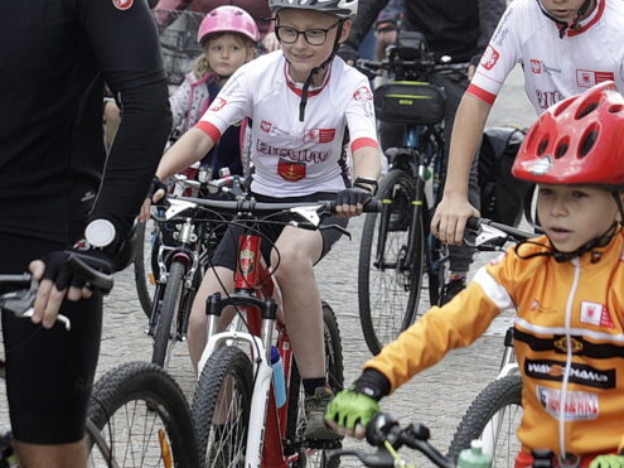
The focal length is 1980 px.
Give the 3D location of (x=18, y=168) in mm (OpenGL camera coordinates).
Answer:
(-599, 134, -4035)

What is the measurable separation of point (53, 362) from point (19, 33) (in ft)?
2.19

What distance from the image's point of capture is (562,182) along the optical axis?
13.4 feet

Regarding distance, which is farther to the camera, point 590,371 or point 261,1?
point 261,1

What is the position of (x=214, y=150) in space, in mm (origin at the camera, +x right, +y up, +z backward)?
(-389, 334, -7934)

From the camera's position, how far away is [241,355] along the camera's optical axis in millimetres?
5220

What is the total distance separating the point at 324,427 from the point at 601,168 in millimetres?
1833

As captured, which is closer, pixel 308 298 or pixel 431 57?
pixel 308 298

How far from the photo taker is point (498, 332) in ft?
31.2

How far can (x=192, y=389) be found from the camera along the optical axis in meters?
7.69

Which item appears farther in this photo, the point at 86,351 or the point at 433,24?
the point at 433,24

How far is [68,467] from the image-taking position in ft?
13.5

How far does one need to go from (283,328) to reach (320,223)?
0.33 metres

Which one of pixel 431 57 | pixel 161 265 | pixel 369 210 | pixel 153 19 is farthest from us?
pixel 431 57

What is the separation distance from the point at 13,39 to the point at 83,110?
9.9 inches

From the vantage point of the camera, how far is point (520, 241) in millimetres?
4695

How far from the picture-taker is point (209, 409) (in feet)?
16.6

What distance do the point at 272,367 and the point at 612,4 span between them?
173cm

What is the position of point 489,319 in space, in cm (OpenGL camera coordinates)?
(37, -18, -417)

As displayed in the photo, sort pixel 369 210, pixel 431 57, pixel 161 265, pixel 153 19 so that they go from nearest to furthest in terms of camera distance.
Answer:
pixel 153 19 < pixel 369 210 < pixel 161 265 < pixel 431 57

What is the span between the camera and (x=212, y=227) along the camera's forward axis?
6598mm

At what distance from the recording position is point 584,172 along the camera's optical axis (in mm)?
4058

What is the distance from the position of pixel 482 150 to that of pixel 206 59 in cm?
150
